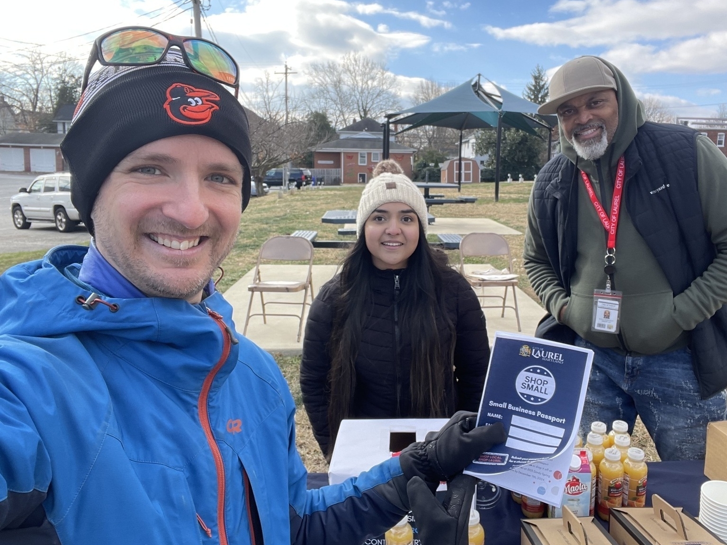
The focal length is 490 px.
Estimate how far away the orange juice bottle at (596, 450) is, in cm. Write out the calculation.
Edge pixels: (590, 431), (598, 470)
Actual size ≈ 13.5 cm
Apparent size = √((598 − 590)² + (470 − 431)²) = 40 px
Distance from the camera = focal length × actual size ÷ apparent size = 490 × 13.5 ÷ 40 = 165.4 cm
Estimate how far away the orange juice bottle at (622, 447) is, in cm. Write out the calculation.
Edge pixels: (622, 433), (622, 461)
Actual size ≈ 9.6 cm
Apparent size = 461 − 433 = 28 px
Distance from the camera = focal length × actual size ÷ apparent size = 490 × 9.6 ÷ 28 = 168.0 cm
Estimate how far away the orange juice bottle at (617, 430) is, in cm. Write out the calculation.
Edge pixels: (613, 421), (613, 445)
Actual size ≈ 8.3 cm
Apparent size = 445 − 421 = 24 px
Distance from the camera = focal length × actual size ÷ apparent size = 490 × 8.3 ÷ 24 = 169.5 cm
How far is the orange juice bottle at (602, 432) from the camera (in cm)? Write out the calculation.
Edge pixels: (595, 421), (607, 447)
Actual size ≈ 10.3 cm
Apparent size = √((607 − 595)² + (447 − 421)²) = 29 px
Distance from the camera = focal length × actual size ÷ apparent size = 490 × 10.3 ÷ 29 = 174.0 cm
